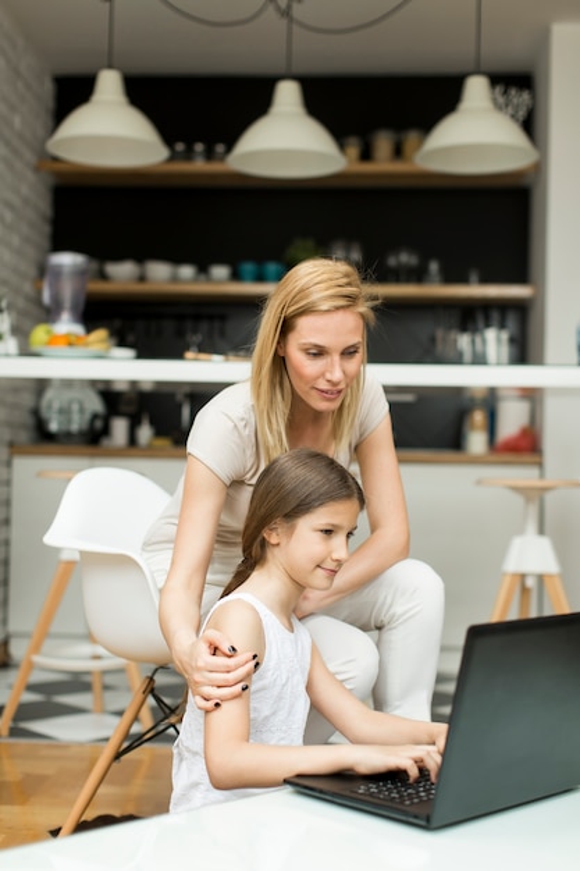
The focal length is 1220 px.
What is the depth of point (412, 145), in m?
5.590
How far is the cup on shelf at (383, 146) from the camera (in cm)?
562.1
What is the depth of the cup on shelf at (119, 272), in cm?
571.9
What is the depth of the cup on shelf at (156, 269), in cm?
571.9
